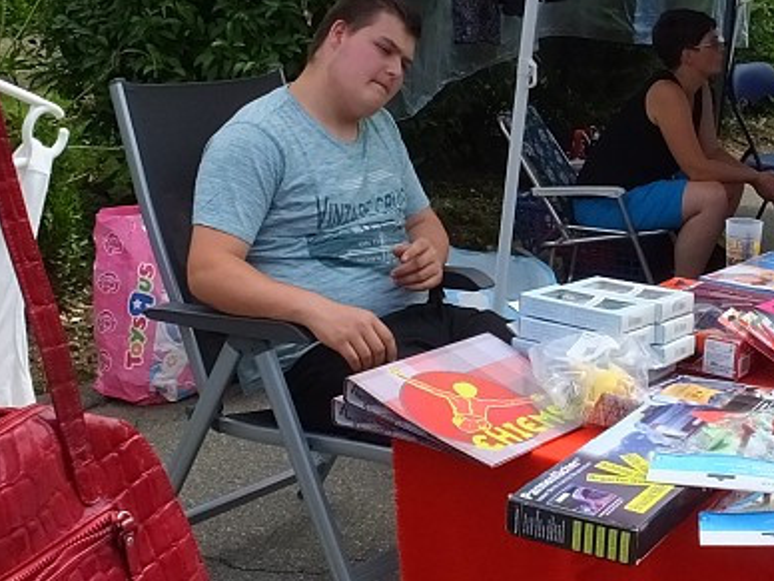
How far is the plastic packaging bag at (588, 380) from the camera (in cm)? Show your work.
Edges: (533, 378), (648, 378)
Actual size ~ 19.6 cm
Size in pixels = 648 - 533 = 115 px
Focal length ~ 1350 px
Distance = focal length * actual size / size in pixels = 1350 * 19.6 / 115 = 230.1 cm
